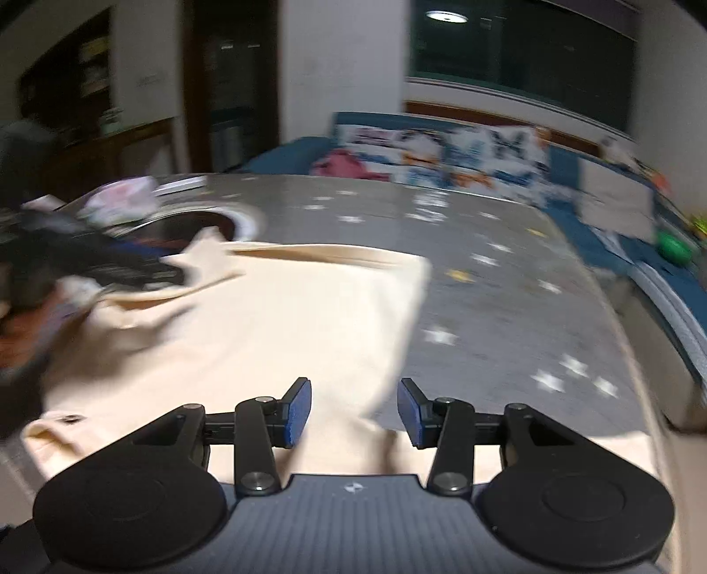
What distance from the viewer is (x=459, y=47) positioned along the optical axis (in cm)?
187.7

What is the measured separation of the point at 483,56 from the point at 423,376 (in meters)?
2.770

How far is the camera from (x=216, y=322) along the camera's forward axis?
10.56 inches

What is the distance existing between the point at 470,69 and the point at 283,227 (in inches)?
100.05

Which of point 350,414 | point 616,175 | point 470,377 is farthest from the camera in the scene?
point 616,175

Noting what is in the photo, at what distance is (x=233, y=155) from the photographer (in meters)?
3.073

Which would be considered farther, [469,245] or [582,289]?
[469,245]

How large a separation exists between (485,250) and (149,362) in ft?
1.306

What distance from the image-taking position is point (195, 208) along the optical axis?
0.513m

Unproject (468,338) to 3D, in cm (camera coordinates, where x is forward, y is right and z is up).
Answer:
(26.8, 9.8, -2.8)

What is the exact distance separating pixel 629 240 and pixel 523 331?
5.850 ft

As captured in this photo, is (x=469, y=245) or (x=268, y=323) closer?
(x=268, y=323)

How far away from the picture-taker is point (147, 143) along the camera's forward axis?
2071 mm

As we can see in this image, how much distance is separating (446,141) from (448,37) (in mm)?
1226

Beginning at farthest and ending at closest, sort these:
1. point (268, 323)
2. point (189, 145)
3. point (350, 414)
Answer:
1. point (189, 145)
2. point (268, 323)
3. point (350, 414)

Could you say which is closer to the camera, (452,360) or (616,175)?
(452,360)

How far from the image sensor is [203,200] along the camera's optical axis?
21.34 inches

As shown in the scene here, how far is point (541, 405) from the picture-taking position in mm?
210

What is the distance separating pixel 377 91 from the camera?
67.06 inches

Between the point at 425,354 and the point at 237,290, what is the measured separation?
0.184 metres

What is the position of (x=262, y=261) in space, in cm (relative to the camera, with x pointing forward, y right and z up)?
(34.9, -9.9, 4.8)

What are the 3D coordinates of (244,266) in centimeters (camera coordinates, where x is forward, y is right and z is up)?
(33.9, -11.7, 4.2)

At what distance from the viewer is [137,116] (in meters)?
1.950
